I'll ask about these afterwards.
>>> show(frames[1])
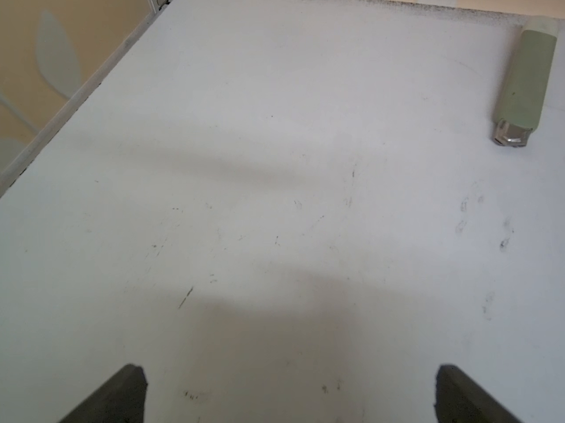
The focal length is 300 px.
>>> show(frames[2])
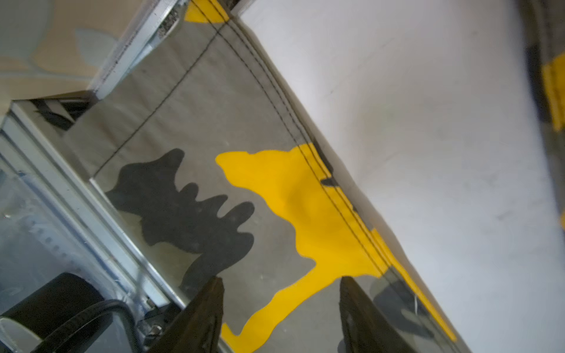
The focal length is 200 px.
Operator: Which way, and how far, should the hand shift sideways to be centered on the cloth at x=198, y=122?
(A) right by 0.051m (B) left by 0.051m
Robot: (B)
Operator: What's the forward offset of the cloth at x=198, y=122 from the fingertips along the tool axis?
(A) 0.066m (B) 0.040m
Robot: (A)
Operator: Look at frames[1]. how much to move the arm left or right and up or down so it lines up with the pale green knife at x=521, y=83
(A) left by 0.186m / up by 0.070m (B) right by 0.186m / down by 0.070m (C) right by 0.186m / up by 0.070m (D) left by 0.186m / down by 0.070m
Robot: (C)
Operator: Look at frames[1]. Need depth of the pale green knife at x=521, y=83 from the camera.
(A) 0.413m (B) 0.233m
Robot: (B)
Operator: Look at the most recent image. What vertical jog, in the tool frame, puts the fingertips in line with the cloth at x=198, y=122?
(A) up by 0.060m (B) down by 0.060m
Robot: (A)
